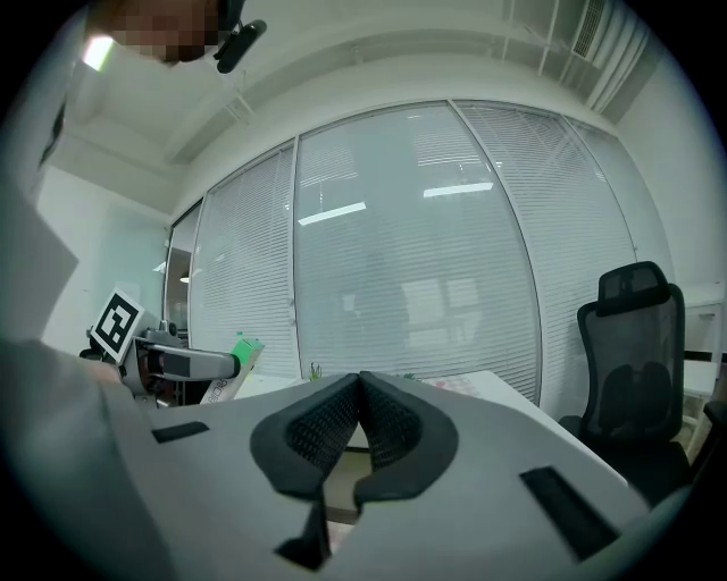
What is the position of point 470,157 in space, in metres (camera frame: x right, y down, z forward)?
(0.542, -0.661, 0.659)

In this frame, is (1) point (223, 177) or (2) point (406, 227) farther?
(1) point (223, 177)

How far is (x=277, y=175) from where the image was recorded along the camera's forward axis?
3.179 ft

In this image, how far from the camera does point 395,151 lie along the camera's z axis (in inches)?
29.98

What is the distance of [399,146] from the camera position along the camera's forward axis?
76.0 centimetres

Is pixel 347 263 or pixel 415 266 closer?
pixel 415 266

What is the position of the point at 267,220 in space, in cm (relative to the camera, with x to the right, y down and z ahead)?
(-58.0, -40.4, 91.9)

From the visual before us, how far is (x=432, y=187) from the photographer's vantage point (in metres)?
0.69

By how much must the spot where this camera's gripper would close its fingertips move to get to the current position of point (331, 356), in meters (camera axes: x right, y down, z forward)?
(-0.136, 0.252, 0.609)

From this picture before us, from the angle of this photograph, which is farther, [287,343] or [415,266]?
[287,343]

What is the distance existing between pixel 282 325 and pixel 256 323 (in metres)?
0.19

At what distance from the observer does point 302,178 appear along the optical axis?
2.918 ft

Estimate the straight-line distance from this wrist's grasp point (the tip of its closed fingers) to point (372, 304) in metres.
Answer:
0.60

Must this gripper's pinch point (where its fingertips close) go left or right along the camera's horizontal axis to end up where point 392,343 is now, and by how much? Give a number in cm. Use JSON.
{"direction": "right", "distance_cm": 12.2}

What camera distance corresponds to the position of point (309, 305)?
2.524ft

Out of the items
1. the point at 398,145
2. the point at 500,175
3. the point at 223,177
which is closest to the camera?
the point at 500,175

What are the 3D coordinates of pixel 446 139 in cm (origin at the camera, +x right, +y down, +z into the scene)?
(45.0, -80.5, 70.0)

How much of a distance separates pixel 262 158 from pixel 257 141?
13.32 inches

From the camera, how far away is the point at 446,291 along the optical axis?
636 millimetres

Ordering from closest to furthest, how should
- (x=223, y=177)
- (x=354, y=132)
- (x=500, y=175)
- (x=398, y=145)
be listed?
(x=500, y=175), (x=398, y=145), (x=354, y=132), (x=223, y=177)

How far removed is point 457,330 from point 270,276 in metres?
0.92

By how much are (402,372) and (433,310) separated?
0.28 meters

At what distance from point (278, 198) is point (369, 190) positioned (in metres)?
0.58

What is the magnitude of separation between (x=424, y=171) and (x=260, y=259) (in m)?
0.98

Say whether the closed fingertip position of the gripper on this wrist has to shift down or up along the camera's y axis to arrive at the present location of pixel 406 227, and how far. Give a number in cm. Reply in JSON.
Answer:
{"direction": "up", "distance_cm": 31.2}

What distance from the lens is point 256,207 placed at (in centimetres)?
97.0

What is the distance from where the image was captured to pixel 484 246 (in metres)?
0.61
